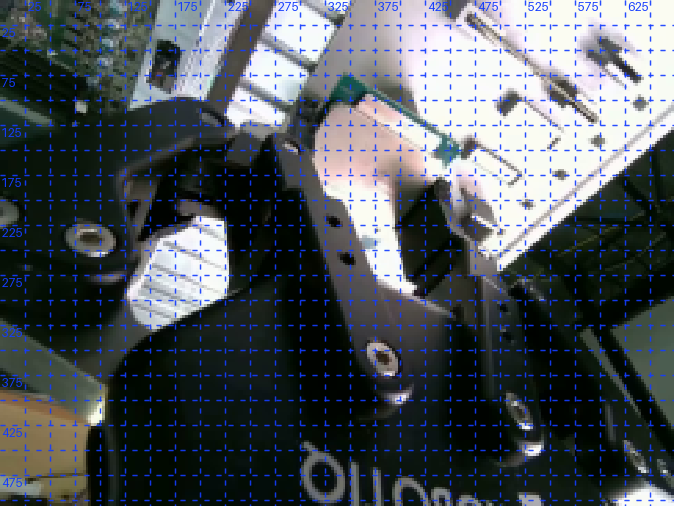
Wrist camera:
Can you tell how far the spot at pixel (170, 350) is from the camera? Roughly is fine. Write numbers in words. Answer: sixty-one millimetres
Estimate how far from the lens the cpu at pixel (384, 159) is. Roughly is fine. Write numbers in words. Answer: one hundred fifty millimetres
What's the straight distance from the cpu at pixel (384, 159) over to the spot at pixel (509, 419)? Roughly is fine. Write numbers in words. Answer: one hundred millimetres
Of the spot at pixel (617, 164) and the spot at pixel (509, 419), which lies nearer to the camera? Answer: the spot at pixel (509, 419)
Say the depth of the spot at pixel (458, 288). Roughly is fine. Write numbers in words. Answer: one hundred fourteen millimetres
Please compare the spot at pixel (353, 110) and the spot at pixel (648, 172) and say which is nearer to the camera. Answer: the spot at pixel (353, 110)
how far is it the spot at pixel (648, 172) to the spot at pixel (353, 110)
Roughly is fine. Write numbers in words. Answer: one thousand five hundred seven millimetres
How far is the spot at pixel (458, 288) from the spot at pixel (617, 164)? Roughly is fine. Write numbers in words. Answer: three hundred fifty-seven millimetres
